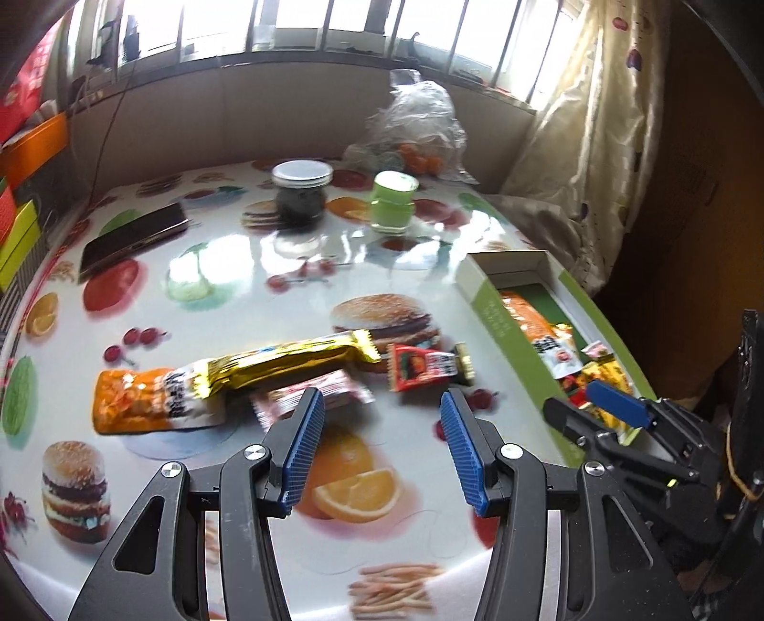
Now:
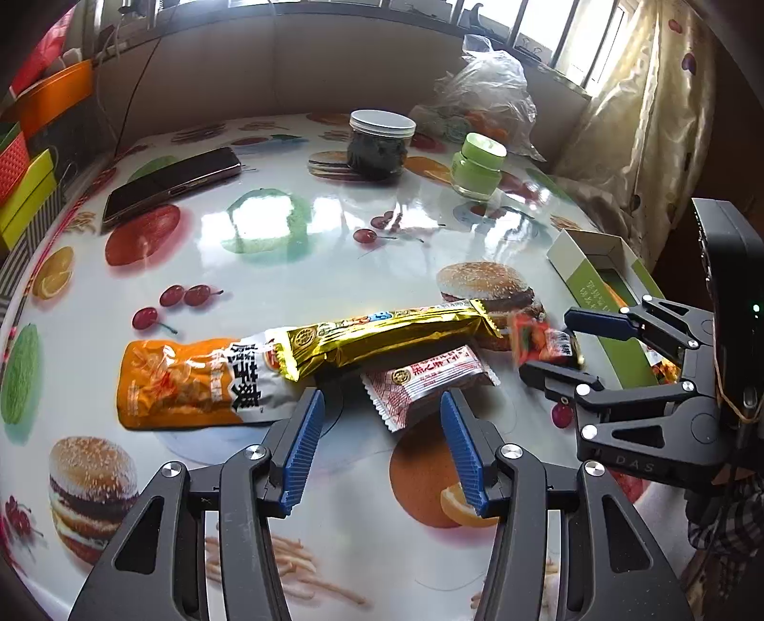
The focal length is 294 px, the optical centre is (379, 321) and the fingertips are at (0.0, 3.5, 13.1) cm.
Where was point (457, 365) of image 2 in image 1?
[325, 386]
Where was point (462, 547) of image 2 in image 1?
[337, 538]
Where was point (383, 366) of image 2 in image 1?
[270, 387]
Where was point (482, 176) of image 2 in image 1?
[393, 212]
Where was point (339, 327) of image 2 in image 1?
[237, 358]
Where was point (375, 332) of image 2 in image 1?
[260, 362]
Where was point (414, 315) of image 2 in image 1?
[293, 347]
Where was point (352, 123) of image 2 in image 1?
[274, 179]
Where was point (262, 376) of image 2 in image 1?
[186, 395]
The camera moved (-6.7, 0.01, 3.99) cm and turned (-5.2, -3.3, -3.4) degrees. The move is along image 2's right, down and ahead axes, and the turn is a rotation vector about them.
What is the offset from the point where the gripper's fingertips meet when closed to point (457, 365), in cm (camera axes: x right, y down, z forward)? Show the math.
In image 1: (325, 386)
Lens distortion: small
Corrected for the turn = (325, 386) rotated by (5.2, 3.3, 3.4) degrees = (340, 355)
Shift in x = 340 - 457 = -117 px
Pixels from centre = 340 - 379 = -39 px
Depth = (focal length * move right - pixels from centre * move ahead) / shift = (294 * (-6.7) - (-39) * 3.99) / (-117) = (-1969.8 - (-155.61)) / (-117) = -1814.19 / (-117) = 15.5 cm
Right of the camera = (x - centre x) * depth / focal length = (457 - 379) * 15.5 / 294 = 4.1 cm
Down from the camera = (y - centre y) * depth / focal length = (365 - 321) * 15.5 / 294 = 2.3 cm
From the fingertips = (right, down, depth) - fingertips = (4.1, 2.3, 15.5) - (0.0, 3.5, 13.1) = (4.1, -1.2, 2.4) cm
Between the fingers? no
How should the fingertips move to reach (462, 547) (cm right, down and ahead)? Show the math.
In image 1: (337, 538)
Lens distortion: too large to triangulate
Depth by eye ~ 11.1 cm
Right of the camera ~ 4.2 cm
Down from the camera ~ 11.4 cm
From the fingertips = (right, down, depth) - fingertips = (4.2, 11.4, 11.1) - (0.0, 3.5, 13.1) = (4.2, 7.9, -2.0) cm
Between the fingers? no
